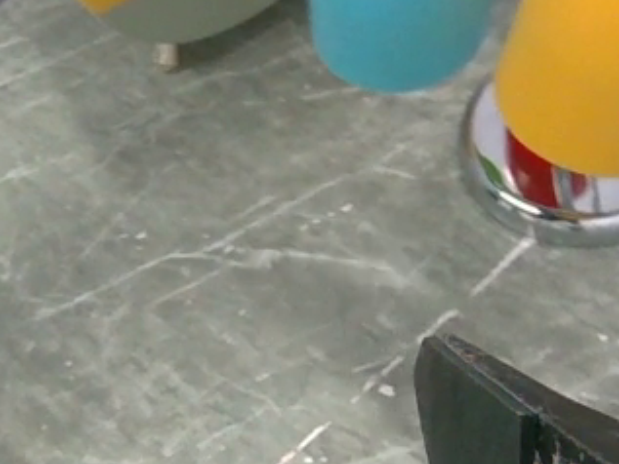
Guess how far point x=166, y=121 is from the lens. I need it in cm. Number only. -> 63.3
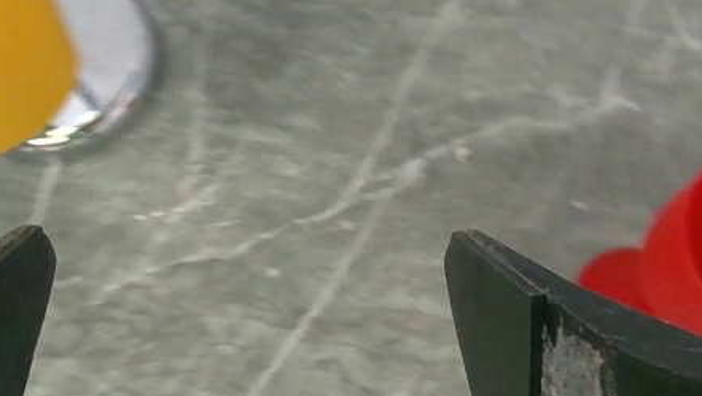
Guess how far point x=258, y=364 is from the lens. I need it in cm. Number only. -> 40.7
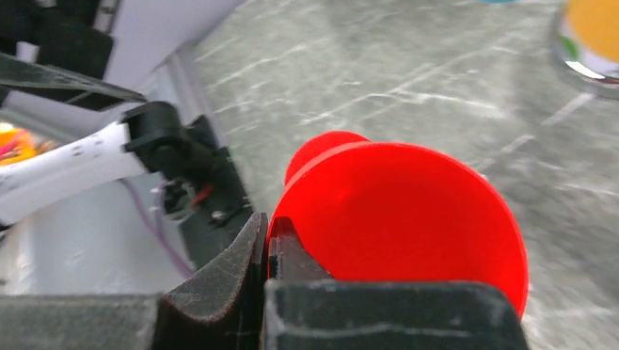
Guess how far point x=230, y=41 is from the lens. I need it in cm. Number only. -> 70.7
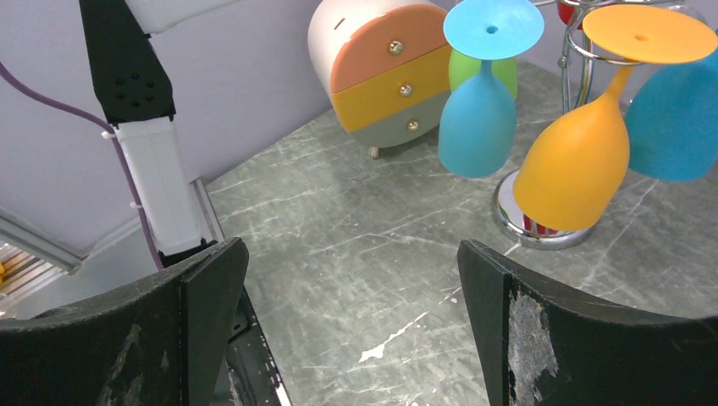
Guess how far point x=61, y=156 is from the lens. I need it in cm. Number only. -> 63.4
